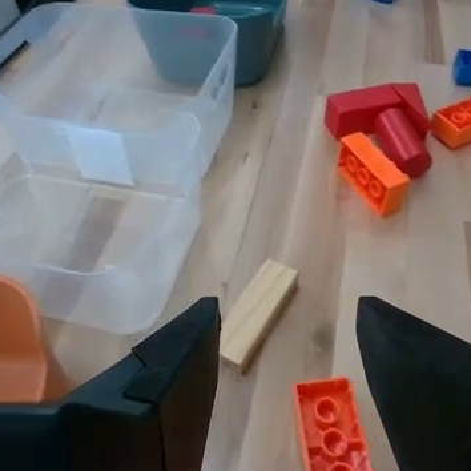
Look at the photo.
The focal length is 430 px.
> Is the orange block at (369, 170) neither left of the centre nor in the exact middle of the photo?
yes
> On which side should I place a label so it stays clear of the orange block at (369, 170), right or left?
left
